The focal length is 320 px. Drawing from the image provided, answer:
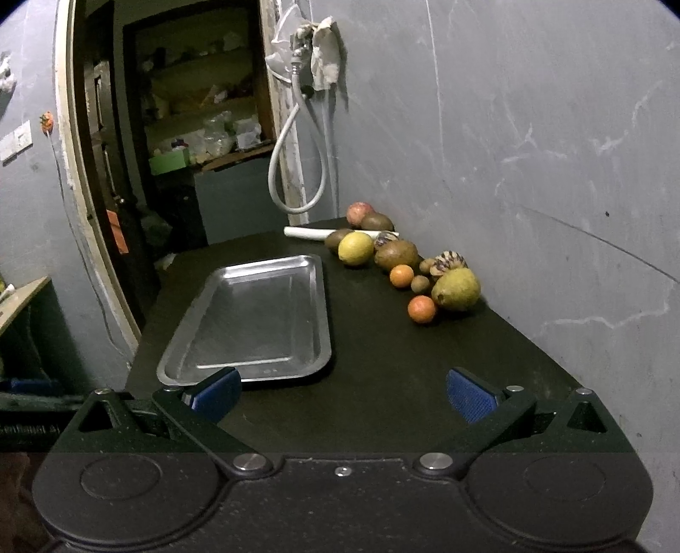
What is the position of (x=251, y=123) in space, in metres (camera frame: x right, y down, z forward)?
(-0.624, -1.150, 1.887)

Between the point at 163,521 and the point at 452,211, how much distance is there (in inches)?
18.21

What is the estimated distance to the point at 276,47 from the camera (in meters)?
0.711

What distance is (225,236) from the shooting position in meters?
1.337

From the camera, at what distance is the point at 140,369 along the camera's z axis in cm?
34.5

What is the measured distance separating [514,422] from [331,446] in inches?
8.07

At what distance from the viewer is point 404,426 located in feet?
0.828

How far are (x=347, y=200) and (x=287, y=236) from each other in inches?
10.30

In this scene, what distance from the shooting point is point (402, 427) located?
0.252 meters

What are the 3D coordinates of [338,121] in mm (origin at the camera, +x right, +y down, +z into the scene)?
(-13, -462, 772)

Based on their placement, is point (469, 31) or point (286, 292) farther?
point (286, 292)

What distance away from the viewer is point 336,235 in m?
0.565

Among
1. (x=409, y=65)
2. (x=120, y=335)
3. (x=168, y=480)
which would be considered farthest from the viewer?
(x=120, y=335)

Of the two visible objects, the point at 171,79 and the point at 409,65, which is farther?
the point at 171,79

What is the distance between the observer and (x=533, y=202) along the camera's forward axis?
0.922 ft

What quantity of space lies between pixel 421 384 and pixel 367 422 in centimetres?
6.7

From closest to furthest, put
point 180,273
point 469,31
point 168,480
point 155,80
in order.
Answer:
point 168,480 → point 469,31 → point 180,273 → point 155,80

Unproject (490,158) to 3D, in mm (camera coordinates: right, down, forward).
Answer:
(172, -158, 323)

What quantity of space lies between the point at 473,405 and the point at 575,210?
0.241 meters

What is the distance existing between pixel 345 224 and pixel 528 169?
0.499 meters

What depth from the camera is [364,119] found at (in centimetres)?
62.1

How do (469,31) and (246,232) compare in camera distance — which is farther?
(246,232)

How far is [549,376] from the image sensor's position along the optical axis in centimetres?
27.1
